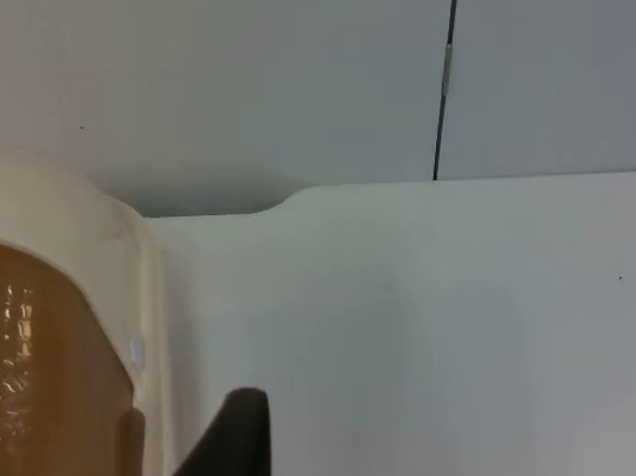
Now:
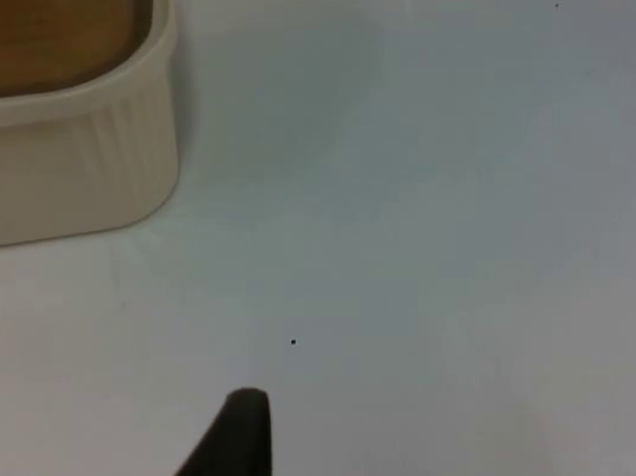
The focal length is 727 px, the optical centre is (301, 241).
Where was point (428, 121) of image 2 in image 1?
[476, 464]
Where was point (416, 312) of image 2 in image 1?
out of view
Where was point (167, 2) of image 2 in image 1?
[159, 435]
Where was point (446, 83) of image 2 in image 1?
[494, 401]
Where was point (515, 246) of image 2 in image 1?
out of view
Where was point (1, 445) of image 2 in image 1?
out of view
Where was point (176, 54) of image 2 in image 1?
[182, 351]
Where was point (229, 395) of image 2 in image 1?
on the gripper
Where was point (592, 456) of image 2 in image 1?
out of view
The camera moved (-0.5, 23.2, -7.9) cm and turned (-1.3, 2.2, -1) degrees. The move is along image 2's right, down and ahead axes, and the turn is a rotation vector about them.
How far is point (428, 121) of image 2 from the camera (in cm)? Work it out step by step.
Match in image 1: (476, 464)
Lens distortion: small
Corrected for the turn = (476, 464) rotated by (1.3, -2.2, 1) degrees = (442, 447)
Shift in y = 447 - 121 = 326 px
Pixels from centre = 447 - 241 = 206 px
Depth = (focal length · move down - pixels from centre · move ahead) / shift = (727 · 23.2 - 206 · (-7.9)) / 326 = (16866.4 - (-1627.4)) / 326 = 18493.8 / 326 = 56.7 cm
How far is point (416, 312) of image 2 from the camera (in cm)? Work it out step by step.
Match in image 1: out of view, so can't triangulate
Depth by eye ≈ 45.9 cm
